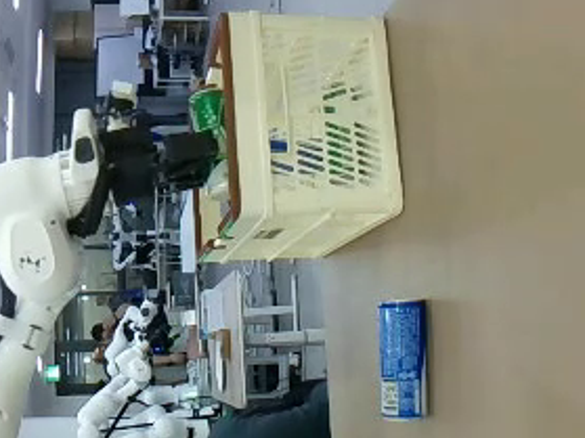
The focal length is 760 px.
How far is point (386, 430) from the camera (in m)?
0.968
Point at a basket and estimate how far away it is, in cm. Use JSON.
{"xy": [319, 164], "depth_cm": 85.7}
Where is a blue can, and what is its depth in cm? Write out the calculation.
Pixel: (403, 319)
Endpoints: (402, 302), (402, 420)
Size in pixels = 420 - 302 = 118 px
Physical size ≈ 13.2 cm
Depth = focal length × physical size / size in pixels = 760 × 13.2 / 118 = 85.0 cm
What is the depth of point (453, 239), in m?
0.755
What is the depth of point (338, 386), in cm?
120.1
